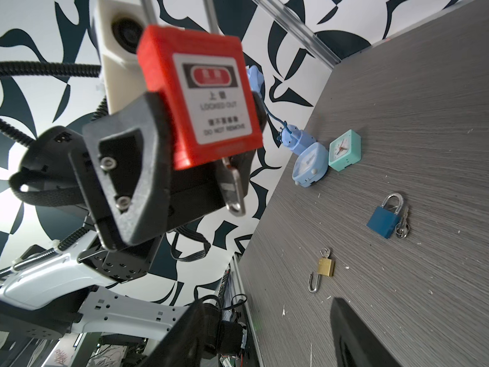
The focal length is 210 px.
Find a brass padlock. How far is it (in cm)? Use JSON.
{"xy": [326, 264], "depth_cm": 37.3}
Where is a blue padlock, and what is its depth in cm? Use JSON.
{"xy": [385, 220], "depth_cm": 30.5}
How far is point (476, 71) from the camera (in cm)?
28.9
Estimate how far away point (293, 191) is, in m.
0.60
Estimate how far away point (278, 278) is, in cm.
50.0
